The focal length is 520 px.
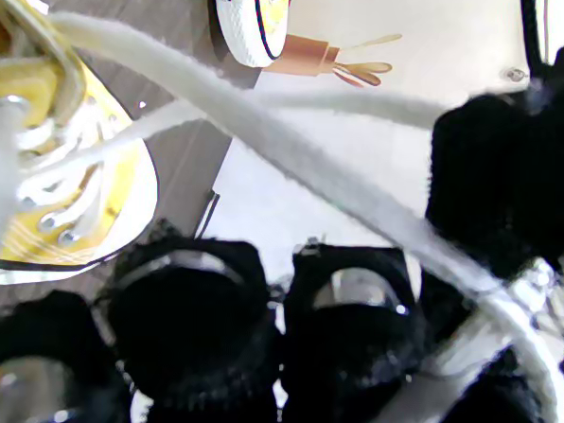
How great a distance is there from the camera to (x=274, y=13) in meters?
0.431

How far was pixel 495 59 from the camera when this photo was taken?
1.938ft

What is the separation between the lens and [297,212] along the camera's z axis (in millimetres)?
527

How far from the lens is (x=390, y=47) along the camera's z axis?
0.603 m

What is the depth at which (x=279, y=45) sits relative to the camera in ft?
1.523

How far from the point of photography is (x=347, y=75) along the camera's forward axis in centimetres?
59.6

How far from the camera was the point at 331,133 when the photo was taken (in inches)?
22.89

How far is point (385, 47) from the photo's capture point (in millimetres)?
603
